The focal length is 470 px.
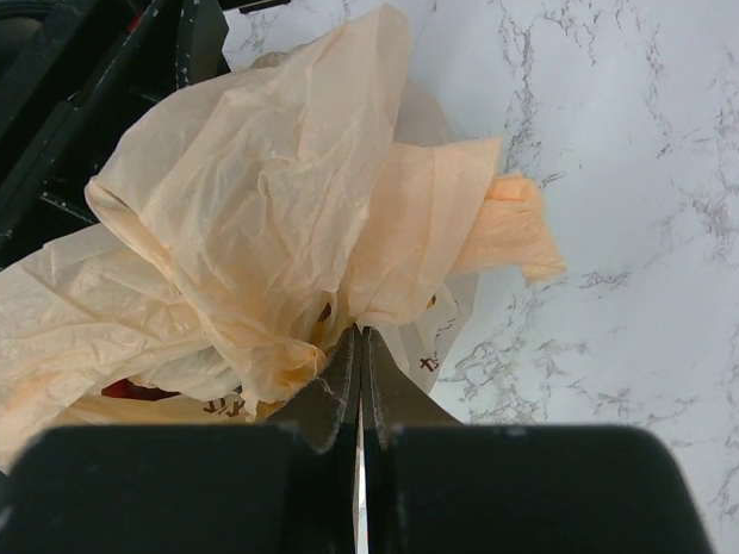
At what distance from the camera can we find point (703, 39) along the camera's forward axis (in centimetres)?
34.8

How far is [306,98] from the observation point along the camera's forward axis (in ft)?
0.461

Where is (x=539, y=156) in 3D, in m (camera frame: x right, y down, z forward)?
(0.129, -0.092, 0.353)

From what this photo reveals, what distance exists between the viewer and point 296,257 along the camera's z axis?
0.132 m

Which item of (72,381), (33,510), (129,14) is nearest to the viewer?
(33,510)

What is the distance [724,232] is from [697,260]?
29mm

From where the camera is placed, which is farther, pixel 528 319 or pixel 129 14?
pixel 528 319

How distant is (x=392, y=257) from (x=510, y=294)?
235mm

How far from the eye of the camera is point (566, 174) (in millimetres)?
354

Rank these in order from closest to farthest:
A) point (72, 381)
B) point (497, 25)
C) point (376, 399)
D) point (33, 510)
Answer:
point (33, 510), point (376, 399), point (72, 381), point (497, 25)

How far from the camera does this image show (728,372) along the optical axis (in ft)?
1.177

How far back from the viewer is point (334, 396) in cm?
9.1

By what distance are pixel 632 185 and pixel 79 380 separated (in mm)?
374

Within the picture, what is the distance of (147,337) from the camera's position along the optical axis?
129mm

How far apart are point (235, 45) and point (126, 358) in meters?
0.303

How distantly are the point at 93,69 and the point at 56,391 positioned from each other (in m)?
0.103

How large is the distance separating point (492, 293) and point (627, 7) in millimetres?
238

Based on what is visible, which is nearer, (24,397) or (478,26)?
(24,397)

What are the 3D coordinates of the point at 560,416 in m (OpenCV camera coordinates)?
(0.149, 0.109, 0.362)

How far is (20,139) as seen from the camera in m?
0.138

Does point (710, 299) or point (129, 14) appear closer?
point (129, 14)

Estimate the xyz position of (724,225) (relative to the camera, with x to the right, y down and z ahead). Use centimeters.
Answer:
(27.1, -3.9, 35.4)

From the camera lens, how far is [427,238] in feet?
0.491
